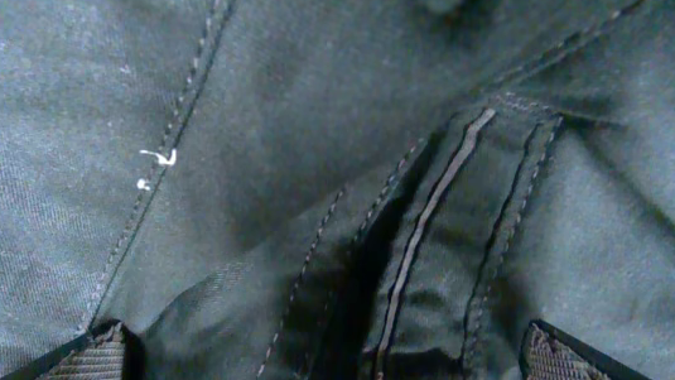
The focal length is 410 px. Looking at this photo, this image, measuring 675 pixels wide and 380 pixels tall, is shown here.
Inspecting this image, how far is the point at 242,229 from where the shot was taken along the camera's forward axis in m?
0.089

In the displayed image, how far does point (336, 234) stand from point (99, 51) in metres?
0.060

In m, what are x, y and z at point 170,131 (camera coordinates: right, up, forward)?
(-0.033, 0.011, 0.080)

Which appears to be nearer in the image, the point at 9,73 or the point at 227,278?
the point at 9,73

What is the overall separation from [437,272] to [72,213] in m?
0.081

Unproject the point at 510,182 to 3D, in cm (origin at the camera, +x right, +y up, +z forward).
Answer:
(4.2, 0.2, 9.9)

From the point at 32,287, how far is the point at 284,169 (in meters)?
0.056

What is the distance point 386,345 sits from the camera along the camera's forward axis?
0.335 feet

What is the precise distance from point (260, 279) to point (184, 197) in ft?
0.084

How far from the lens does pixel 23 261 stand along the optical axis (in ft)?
0.258

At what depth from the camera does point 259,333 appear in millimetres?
96

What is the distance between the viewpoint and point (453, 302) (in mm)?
103

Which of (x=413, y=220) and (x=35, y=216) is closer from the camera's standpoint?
(x=35, y=216)

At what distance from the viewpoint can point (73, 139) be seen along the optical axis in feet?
0.249

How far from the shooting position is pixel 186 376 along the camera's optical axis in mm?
94

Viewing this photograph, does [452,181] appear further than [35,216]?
Yes

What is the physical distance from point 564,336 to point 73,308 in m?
0.101

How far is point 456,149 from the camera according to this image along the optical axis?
9.6cm

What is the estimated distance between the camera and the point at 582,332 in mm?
113

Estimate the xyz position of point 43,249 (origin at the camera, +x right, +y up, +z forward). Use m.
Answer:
(-0.058, -0.012, 0.079)

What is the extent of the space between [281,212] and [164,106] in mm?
32
